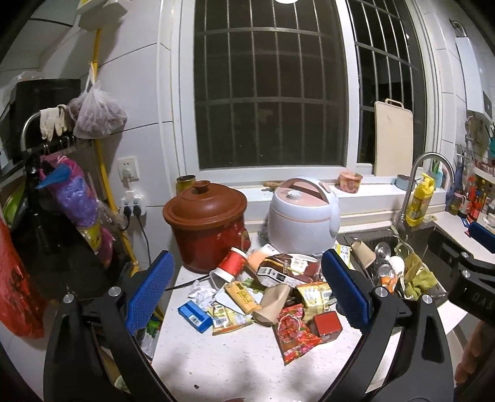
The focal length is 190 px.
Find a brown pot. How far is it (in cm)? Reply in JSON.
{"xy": [205, 216], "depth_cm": 44.1}
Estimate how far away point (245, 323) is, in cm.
34.4
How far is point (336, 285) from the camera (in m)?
0.087
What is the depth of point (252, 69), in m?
0.719
